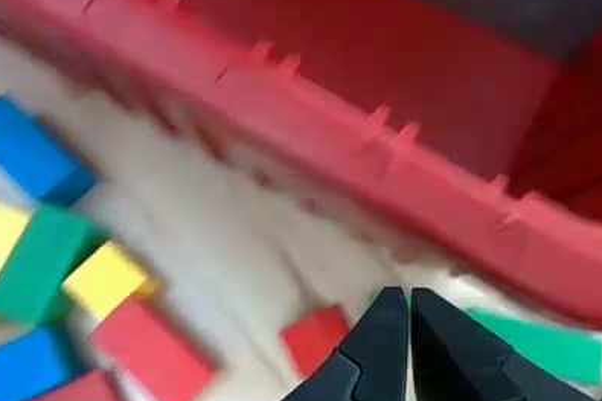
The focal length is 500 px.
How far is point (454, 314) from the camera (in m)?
0.089
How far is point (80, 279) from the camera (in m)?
0.257
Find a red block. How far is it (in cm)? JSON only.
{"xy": [316, 337], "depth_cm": 29.0}
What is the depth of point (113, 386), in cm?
26.6
